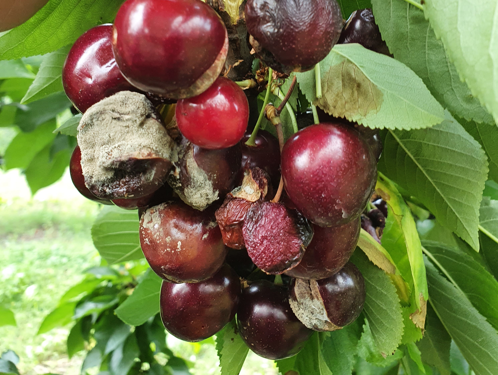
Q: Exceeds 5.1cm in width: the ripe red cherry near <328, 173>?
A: no
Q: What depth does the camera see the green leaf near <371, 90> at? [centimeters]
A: about 15.5cm
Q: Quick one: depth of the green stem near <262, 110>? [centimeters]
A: about 15.9cm
